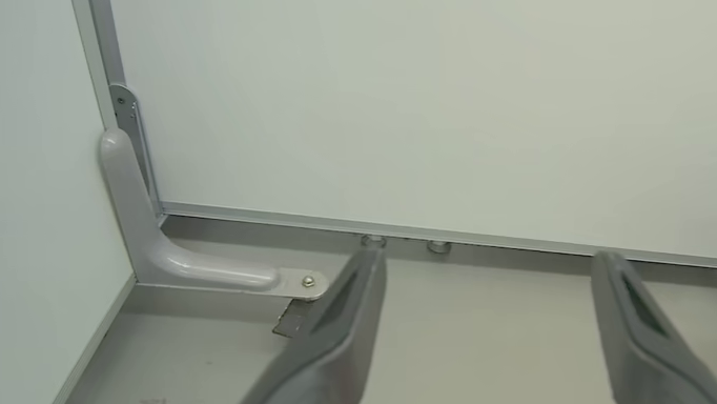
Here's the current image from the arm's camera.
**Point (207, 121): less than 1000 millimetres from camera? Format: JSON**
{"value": true}

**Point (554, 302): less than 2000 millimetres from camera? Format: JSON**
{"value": true}

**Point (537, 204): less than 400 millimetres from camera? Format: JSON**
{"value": false}

